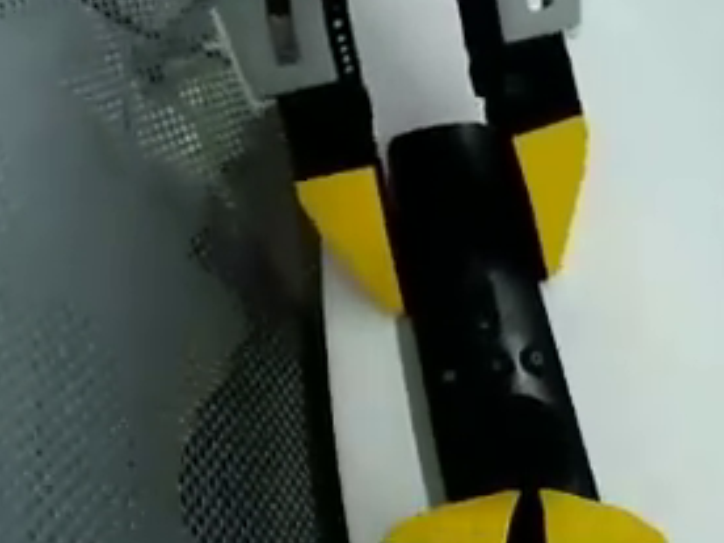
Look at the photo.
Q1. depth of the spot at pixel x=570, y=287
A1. approx. 0.165 m

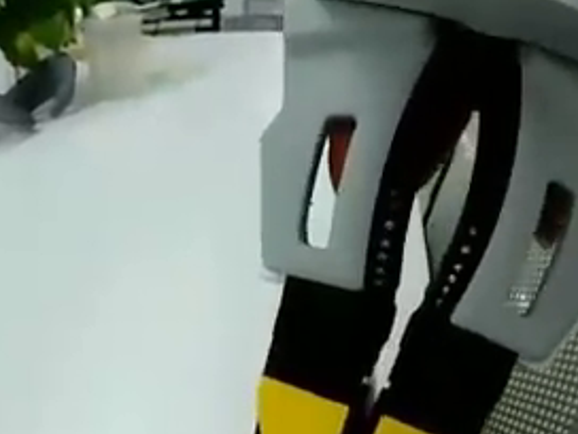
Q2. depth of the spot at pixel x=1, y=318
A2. approx. 0.207 m

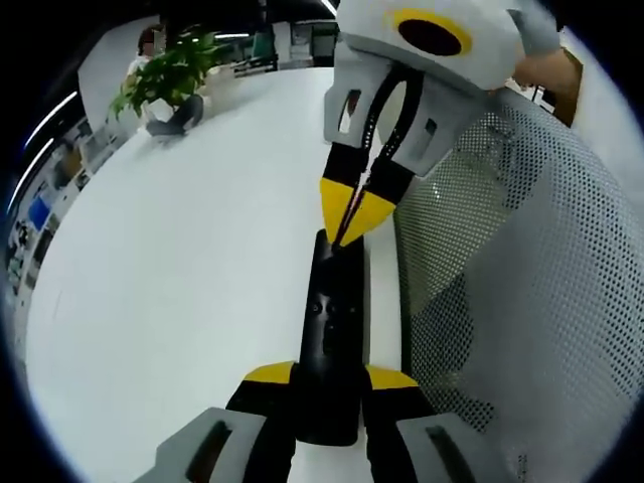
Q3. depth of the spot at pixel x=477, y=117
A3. approx. 0.077 m

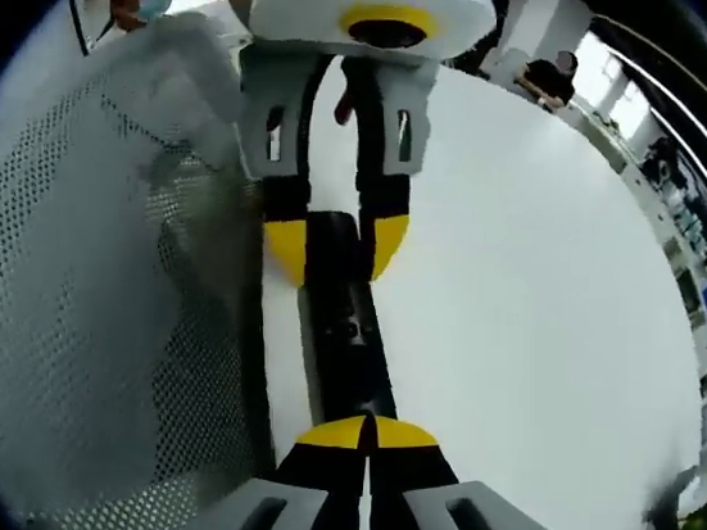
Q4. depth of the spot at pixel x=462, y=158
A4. approx. 0.291 m

